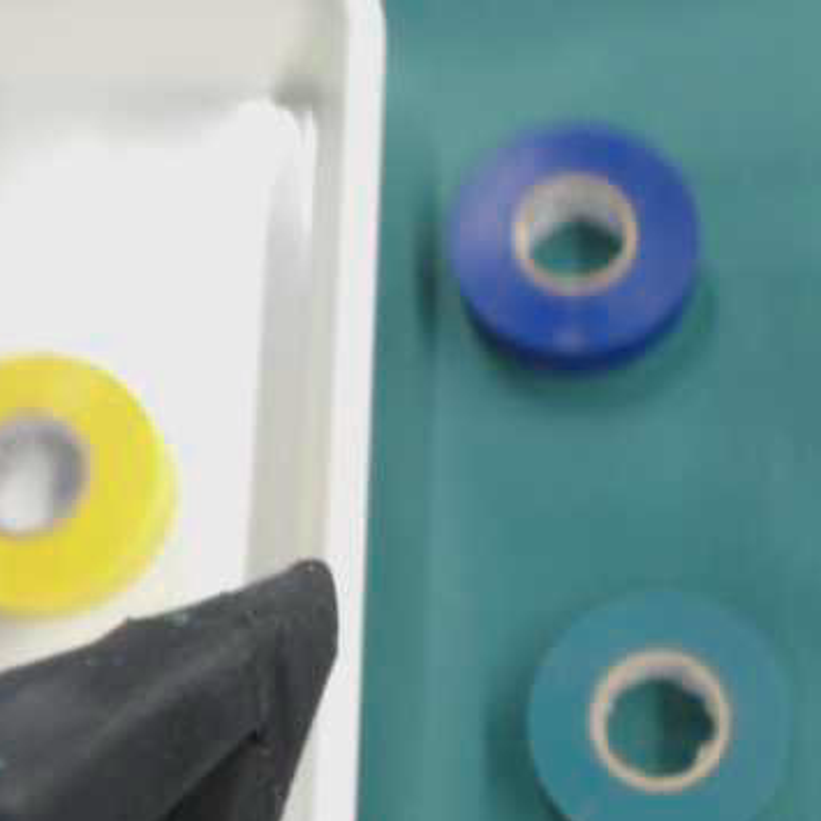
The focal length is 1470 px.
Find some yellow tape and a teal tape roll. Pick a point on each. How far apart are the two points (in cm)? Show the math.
Yellow tape: at (56, 567), depth: about 40.7 cm
Teal tape roll: at (646, 637), depth: about 40.4 cm
Offset in the image plane: about 16.4 cm
Depth offset = 40.7 - 40.4 = 0.3 cm
Straight-line distance = sqrt(offset in the image plane^2 + depth offset^2) = sqrt(16.4^2 + 0.3^2) = 16.4 cm
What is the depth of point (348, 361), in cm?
40.6
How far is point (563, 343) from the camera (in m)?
0.431
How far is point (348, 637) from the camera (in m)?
0.383
